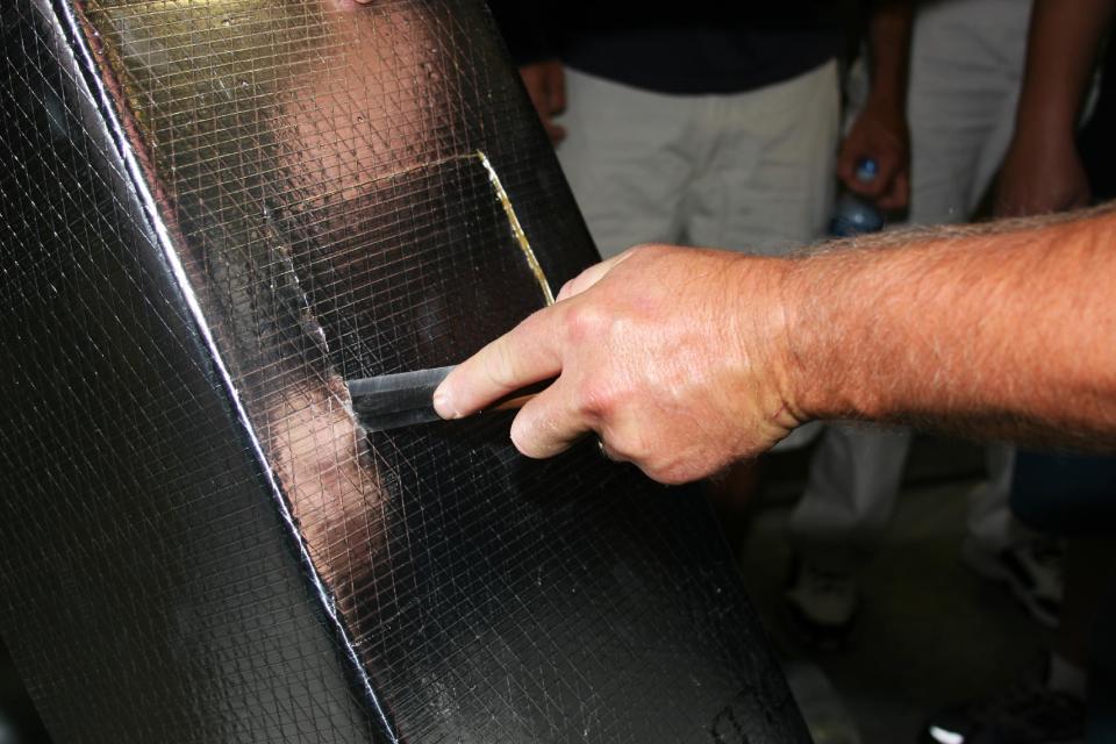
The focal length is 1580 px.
How much is the width of the sneaker at (1024, 574)?
Answer:
Something like 0.12 meters.
